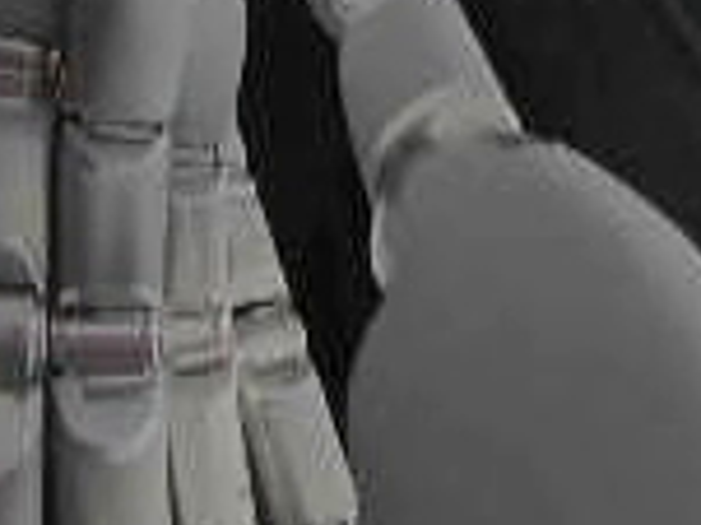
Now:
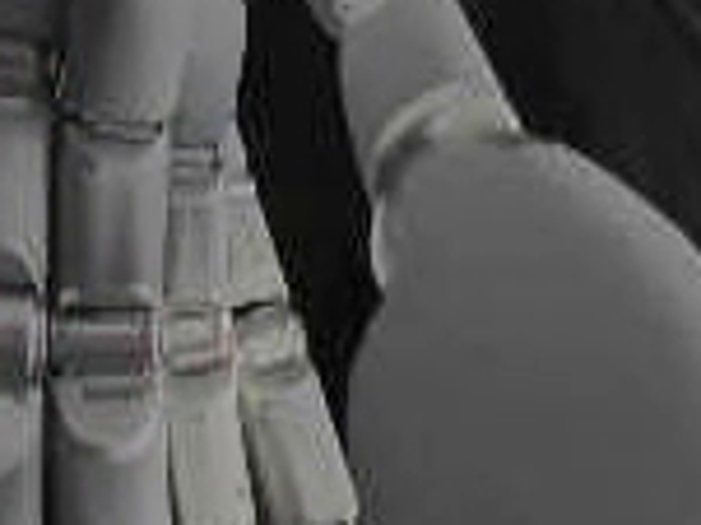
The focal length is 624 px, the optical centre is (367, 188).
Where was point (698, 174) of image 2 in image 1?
[680, 165]
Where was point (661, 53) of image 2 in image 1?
[644, 42]
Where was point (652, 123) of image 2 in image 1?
[633, 112]
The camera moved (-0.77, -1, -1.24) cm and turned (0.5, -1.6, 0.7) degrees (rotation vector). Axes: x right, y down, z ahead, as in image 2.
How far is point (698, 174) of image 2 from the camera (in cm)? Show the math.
Same point in image 1: (680, 165)
Lens distortion: too large to triangulate
Depth by eye ≈ 93.7 cm
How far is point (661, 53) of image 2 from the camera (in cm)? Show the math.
Same point in image 1: (644, 42)
Lens distortion: too large to triangulate
Depth by eye ≈ 94.8 cm
